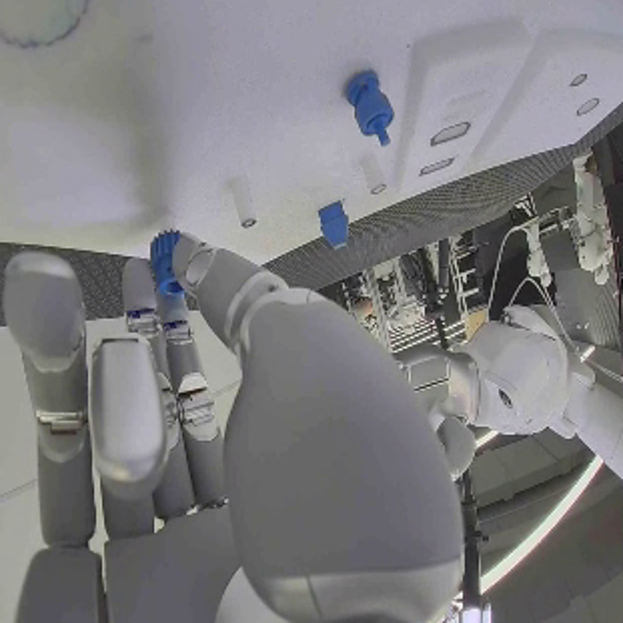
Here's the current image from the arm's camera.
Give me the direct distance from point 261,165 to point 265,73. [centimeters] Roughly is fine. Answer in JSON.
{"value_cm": 5}

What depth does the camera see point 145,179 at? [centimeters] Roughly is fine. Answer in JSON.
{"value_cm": 9}

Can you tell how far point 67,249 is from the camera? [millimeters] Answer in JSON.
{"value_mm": 106}

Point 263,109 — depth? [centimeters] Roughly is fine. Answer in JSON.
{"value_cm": 9}

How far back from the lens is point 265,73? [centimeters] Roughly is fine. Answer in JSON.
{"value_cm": 8}

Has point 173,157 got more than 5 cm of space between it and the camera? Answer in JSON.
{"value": true}

